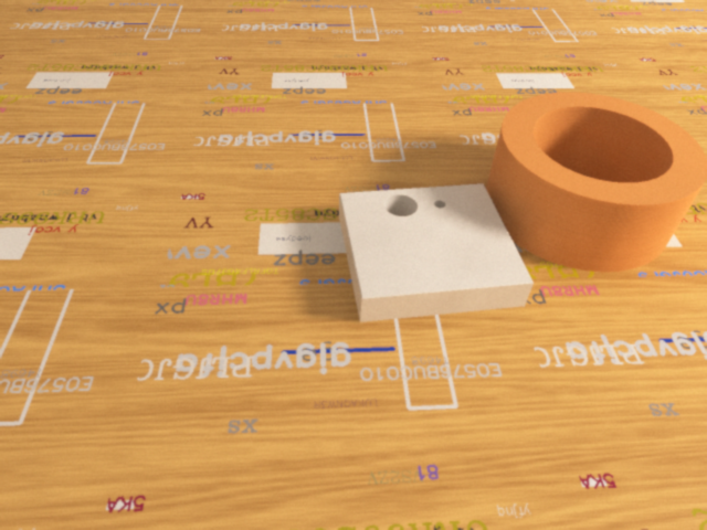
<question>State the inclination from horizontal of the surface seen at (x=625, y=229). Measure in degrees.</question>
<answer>Roughly 90 deg</answer>
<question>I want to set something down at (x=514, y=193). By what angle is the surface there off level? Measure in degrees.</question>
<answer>Roughly 90 deg</answer>
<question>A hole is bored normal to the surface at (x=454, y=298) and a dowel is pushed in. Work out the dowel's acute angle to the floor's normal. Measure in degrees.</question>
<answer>Roughly 90 deg</answer>
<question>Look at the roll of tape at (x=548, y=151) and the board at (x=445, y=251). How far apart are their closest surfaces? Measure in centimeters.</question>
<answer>Roughly 0.5 cm</answer>
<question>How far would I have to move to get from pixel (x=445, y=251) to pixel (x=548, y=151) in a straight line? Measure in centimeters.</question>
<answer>Roughly 12.5 cm</answer>
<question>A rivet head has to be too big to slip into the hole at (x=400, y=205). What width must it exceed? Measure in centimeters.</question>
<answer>Roughly 1.9 cm</answer>
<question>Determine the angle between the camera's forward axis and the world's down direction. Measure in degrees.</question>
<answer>Roughly 44 deg</answer>
